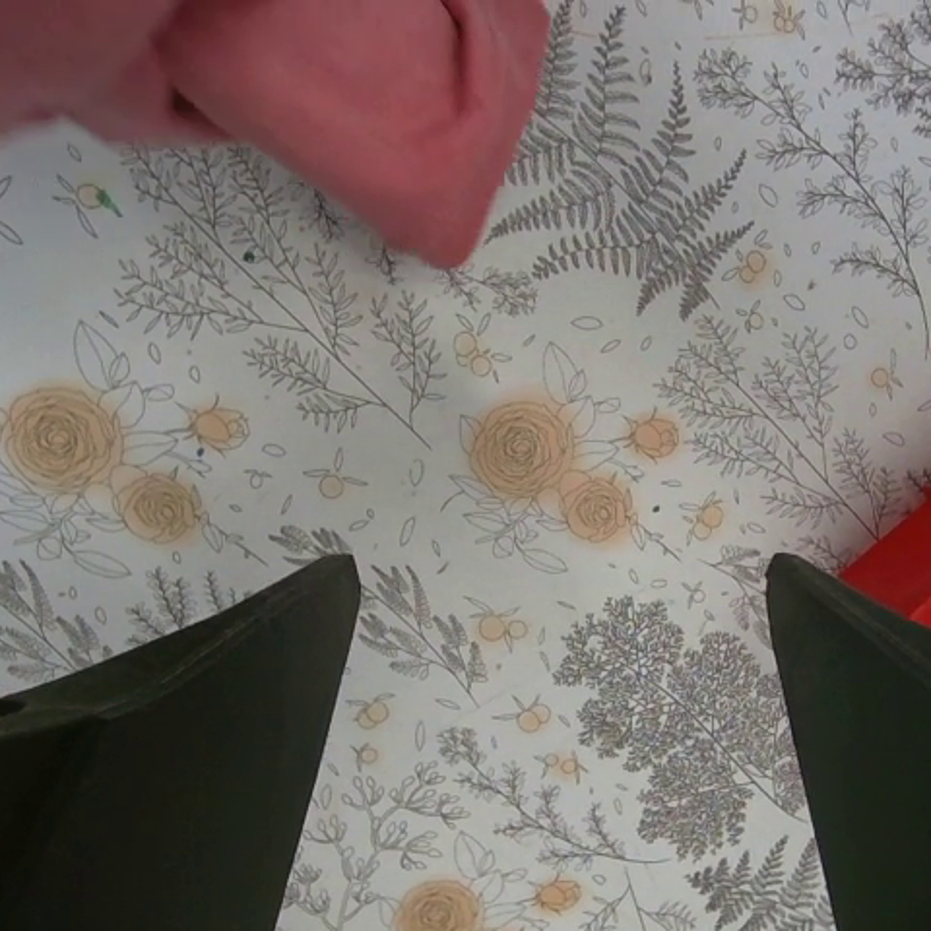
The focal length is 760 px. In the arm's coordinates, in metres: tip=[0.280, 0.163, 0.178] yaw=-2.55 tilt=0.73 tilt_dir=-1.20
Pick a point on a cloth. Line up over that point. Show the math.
Cloth: pixel (396, 105)
Going straight down, the gripper lands at: (487, 457)
Gap right in the image ≈ -0.029 m
Gap up in the image ≈ 0.107 m
Image right, in the arm's axes = (cos(yaw), sin(yaw)) = (cos(-2.55), sin(-2.55)) = (-0.830, -0.558)
Image up, in the arm's axes = (-sin(yaw), cos(yaw)) = (0.558, -0.830)
Move = gap right * image right + gap up * image up = -0.029 * (-0.830, -0.558) + 0.107 * (0.558, -0.830) = (0.084, -0.073) m
Target = tip + move = (0.280, 0.163) + (0.084, -0.073) = (0.364, 0.090) m
Distance to move = sqrt(0.084^2 + (-0.073)^2) = 0.111 m
Lined up to begin with (within 0.02 m)? 0.111 >= 0.02, so no
